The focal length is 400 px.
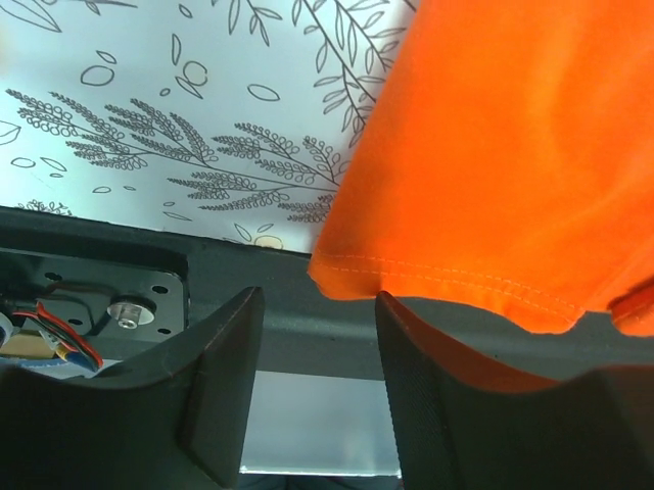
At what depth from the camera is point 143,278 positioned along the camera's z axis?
15.9 centimetres

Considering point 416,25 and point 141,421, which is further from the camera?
point 416,25

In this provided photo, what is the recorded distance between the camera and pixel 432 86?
0.309ft

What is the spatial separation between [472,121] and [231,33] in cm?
6.2

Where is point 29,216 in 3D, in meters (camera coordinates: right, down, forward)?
(-0.099, -0.011, 0.135)

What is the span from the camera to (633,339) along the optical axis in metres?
0.22

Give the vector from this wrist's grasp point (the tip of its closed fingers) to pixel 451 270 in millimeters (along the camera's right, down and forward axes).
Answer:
(52, -10, 4)

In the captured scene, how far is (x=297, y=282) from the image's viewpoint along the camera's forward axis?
6.68 inches

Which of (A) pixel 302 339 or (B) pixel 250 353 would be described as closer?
(B) pixel 250 353

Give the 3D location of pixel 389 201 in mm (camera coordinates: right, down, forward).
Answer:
(22, -15, 124)

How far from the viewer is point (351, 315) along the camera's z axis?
0.638ft

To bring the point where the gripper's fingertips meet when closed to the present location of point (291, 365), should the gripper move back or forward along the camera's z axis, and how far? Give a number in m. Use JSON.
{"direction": "forward", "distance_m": 0.096}

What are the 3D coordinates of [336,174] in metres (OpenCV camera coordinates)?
(0.005, -0.023, 0.121)

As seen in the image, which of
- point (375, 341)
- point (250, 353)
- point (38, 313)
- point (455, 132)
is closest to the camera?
point (455, 132)

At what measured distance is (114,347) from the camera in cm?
21.5

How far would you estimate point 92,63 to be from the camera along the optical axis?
0.09 m

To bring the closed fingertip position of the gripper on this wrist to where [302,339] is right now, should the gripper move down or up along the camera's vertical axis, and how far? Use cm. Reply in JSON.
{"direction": "down", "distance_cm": 3.1}

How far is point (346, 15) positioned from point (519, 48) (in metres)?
0.04

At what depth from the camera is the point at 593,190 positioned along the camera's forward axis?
0.403 ft

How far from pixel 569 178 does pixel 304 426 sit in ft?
1.07

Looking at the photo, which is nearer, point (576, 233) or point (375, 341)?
point (576, 233)

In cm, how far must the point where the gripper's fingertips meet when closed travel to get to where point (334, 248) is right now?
2.1

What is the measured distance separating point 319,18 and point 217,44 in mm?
24

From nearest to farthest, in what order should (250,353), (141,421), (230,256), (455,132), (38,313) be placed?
1. (141,421)
2. (455,132)
3. (250,353)
4. (230,256)
5. (38,313)

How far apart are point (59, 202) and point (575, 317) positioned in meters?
0.20

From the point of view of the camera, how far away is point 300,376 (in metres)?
0.26

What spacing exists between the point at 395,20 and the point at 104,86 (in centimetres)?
7.1
